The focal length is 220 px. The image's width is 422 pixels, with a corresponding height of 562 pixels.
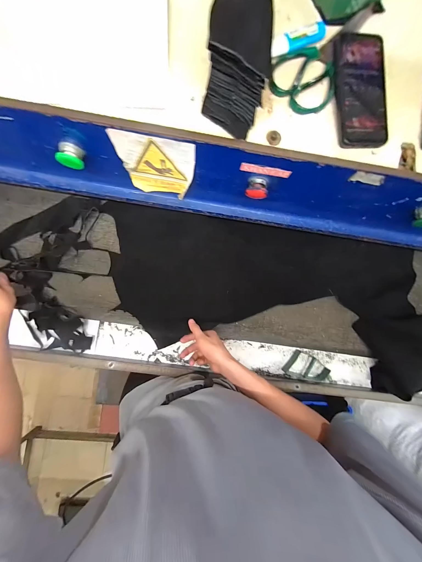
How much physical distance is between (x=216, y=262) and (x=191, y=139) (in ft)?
0.98

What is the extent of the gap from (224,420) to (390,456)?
0.22m

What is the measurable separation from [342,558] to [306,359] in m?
0.48

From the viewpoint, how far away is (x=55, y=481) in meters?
1.40

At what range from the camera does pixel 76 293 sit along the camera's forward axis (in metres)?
0.56

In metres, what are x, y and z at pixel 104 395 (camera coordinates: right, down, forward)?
(-0.671, 0.724, 1.374)

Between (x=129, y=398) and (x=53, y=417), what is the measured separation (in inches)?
56.91

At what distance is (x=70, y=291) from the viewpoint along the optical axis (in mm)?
561

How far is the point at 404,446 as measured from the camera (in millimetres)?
1227

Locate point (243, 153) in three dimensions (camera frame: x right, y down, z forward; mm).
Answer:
(48, -188, 322)

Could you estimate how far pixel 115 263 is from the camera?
56.3cm

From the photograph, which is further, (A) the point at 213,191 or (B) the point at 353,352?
(B) the point at 353,352

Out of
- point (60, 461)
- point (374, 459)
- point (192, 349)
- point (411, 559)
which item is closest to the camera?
point (411, 559)

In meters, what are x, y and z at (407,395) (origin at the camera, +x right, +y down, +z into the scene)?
(0.488, 0.286, 0.542)

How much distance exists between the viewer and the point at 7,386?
34.9cm

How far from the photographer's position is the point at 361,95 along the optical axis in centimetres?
31.3

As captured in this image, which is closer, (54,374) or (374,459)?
(374,459)

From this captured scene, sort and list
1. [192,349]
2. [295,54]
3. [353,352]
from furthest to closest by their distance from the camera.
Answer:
[353,352], [192,349], [295,54]

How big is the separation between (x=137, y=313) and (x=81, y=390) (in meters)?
1.44

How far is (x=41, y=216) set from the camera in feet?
1.86

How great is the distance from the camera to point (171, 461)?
10.51 inches

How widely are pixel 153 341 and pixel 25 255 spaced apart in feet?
1.29

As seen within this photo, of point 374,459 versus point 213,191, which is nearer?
point 374,459
